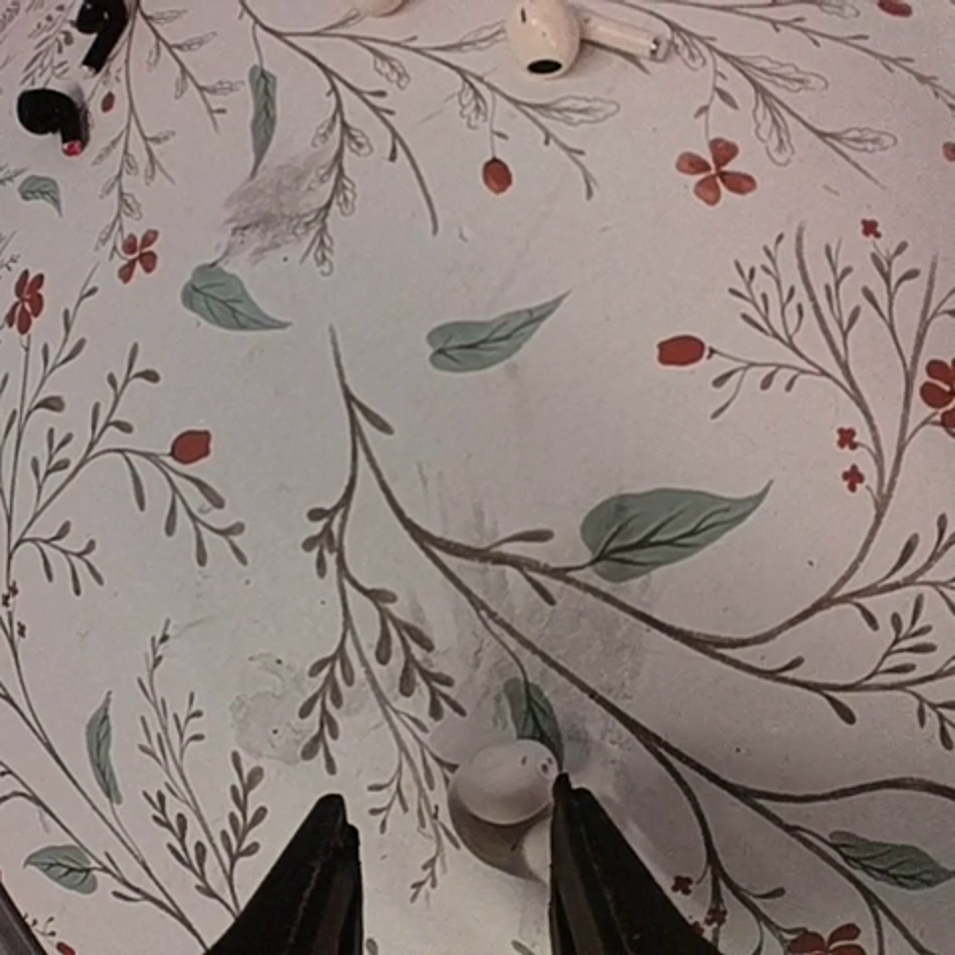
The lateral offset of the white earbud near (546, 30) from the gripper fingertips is 0.019 meters right.
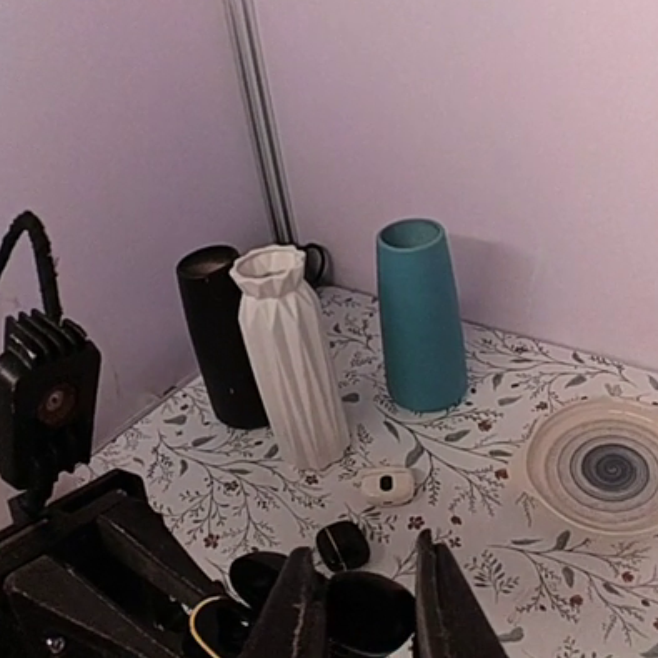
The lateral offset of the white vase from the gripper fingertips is 0.073 meters left.
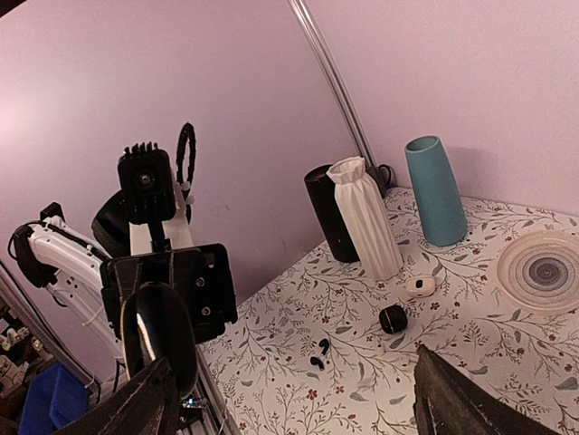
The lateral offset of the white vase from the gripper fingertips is 0.115 meters right.
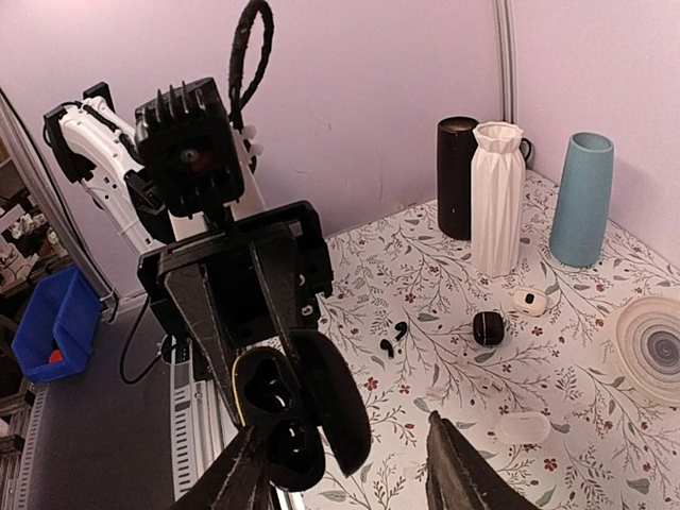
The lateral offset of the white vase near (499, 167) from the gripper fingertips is 0.212 meters right.
